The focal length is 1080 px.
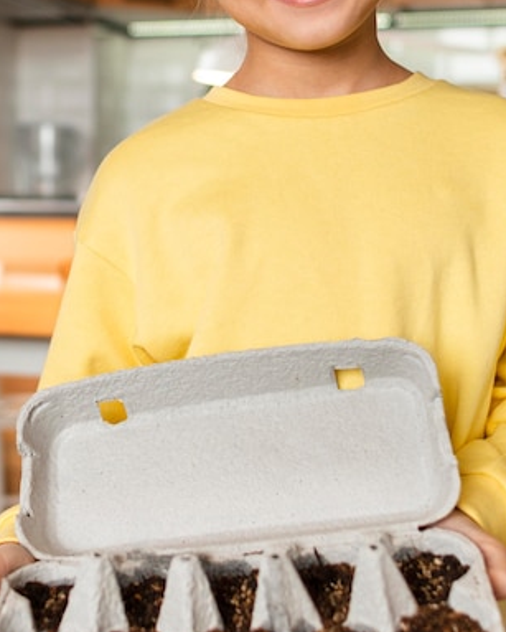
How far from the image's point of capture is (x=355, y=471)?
2.47 feet

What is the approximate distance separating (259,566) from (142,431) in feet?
0.41

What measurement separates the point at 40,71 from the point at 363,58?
3978mm

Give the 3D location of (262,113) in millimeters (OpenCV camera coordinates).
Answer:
(8, -164, 867)

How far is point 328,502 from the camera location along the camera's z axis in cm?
76

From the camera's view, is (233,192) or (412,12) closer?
(233,192)

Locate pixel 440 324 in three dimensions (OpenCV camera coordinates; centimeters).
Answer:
(14, 1, 82)

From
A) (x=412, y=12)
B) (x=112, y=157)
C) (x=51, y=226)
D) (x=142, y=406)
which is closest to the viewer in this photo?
(x=142, y=406)

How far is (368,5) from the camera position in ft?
2.73

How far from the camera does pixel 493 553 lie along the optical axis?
2.15 feet

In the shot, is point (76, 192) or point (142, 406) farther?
point (76, 192)

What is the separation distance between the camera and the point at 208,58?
2.16 meters

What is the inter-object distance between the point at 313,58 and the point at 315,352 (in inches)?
11.5

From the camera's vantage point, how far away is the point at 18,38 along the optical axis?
4.64m

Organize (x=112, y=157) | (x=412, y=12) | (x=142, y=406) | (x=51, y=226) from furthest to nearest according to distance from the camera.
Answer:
(x=412, y=12) → (x=51, y=226) → (x=112, y=157) → (x=142, y=406)

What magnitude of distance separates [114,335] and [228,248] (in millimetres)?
128

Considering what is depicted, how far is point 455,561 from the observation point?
0.68 m

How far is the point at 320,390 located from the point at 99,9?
3.87m

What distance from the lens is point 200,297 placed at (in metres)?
0.84

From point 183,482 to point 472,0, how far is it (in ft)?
11.9

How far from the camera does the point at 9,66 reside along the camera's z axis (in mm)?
4618

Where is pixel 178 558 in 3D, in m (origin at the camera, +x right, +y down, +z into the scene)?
(-0.05, 0.16, 0.71)

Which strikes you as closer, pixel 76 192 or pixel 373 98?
pixel 373 98
